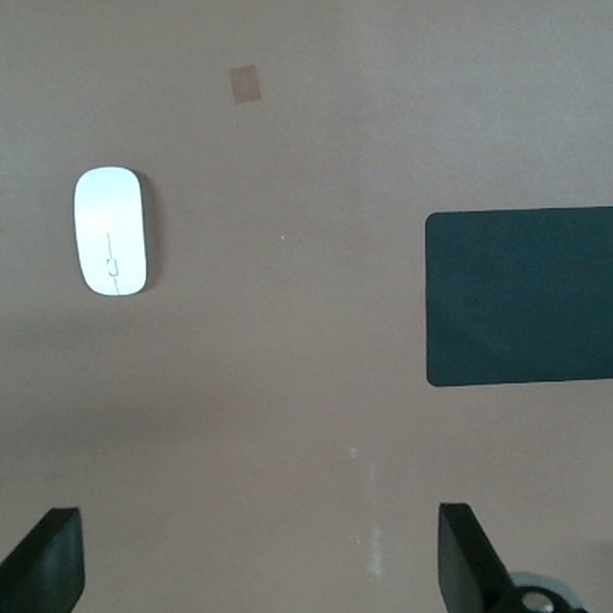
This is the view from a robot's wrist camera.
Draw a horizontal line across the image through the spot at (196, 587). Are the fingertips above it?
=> yes
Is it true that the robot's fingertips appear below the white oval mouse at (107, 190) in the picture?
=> yes
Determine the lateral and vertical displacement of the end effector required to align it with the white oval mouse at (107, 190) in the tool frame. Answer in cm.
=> left by 16 cm, up by 12 cm
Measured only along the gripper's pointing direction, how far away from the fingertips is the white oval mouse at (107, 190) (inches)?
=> ~14 in
